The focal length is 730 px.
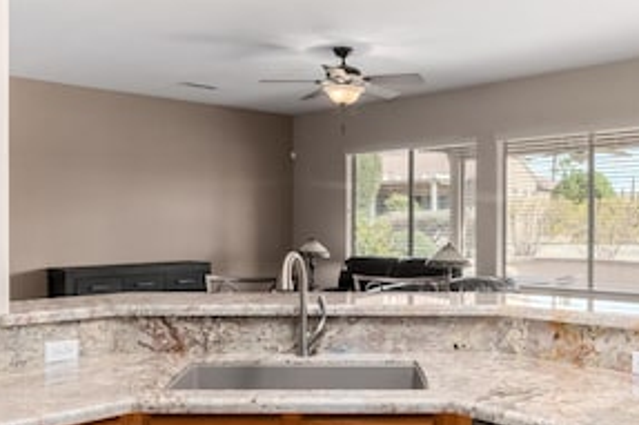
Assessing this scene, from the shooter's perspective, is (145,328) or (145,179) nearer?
(145,328)

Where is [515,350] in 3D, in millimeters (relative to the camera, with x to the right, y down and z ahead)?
(672, 472, 2421)

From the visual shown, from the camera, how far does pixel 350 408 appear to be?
6.19ft

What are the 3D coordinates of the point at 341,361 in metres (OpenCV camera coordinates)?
(0.08, 0.50, 2.41)

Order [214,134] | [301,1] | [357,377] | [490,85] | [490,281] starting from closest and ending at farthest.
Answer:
[357,377], [301,1], [490,281], [490,85], [214,134]

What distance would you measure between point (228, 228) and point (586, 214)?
4.08 metres

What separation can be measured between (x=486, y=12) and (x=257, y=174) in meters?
4.62

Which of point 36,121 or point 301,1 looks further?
point 36,121

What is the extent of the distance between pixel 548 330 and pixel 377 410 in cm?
77

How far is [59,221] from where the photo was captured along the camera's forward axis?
23.7 ft

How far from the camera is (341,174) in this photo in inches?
334

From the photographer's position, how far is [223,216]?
334 inches

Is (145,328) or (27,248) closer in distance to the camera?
(145,328)

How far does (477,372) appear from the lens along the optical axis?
2193 millimetres

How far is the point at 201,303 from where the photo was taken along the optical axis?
8.45ft

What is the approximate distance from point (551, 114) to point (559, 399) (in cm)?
497

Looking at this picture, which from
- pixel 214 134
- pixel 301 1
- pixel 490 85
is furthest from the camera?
pixel 214 134

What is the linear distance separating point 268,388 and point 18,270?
5.20m

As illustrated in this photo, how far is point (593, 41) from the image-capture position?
17.1 ft

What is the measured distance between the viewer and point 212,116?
833 centimetres

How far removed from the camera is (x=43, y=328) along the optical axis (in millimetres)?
2389

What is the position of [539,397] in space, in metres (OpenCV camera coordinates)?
(0.59, 0.49, 1.88)

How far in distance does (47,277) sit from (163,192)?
1.54 meters
